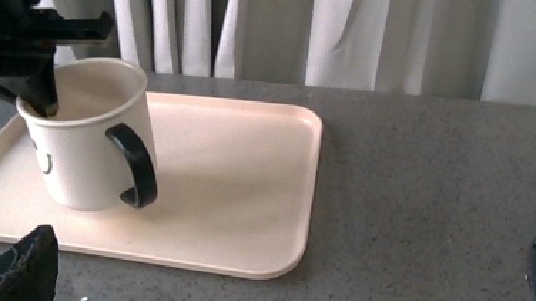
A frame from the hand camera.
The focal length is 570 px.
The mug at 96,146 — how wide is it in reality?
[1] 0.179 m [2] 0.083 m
2
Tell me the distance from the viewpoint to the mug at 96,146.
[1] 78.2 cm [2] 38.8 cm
2
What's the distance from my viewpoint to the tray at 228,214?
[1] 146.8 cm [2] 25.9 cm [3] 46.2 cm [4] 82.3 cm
3
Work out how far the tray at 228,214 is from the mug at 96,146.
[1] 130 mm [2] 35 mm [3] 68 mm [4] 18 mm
1
